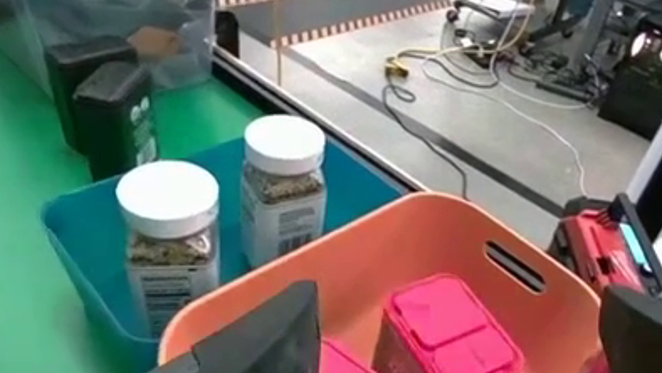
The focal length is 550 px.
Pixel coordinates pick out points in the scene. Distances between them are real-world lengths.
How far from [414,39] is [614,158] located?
4.241 ft

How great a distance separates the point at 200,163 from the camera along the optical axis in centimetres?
38.6

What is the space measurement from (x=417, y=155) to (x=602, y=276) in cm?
110.3

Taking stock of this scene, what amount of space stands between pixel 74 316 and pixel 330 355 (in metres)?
0.193

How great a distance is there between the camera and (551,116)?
8.121 feet

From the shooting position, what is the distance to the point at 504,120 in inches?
94.40

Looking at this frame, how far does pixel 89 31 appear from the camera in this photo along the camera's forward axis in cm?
50.2

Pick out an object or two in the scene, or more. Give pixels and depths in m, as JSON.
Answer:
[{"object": "blue bin", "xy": [83, 242], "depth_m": 0.349}, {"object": "orange bin", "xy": [425, 234], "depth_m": 0.350}]

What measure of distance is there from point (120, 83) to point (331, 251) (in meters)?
0.206

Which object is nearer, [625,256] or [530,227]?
[625,256]

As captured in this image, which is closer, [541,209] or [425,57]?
[541,209]

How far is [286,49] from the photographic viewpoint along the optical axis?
2.723 metres

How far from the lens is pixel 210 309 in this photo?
0.263 m

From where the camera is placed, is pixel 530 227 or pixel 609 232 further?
pixel 530 227

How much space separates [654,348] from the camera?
7.7 cm

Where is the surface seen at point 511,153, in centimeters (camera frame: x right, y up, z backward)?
(74.8, 13.6, -217.7)

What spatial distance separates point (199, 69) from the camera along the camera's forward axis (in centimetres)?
58.3

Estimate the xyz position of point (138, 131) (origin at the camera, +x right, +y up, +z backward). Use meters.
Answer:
(-0.138, 0.039, -0.430)
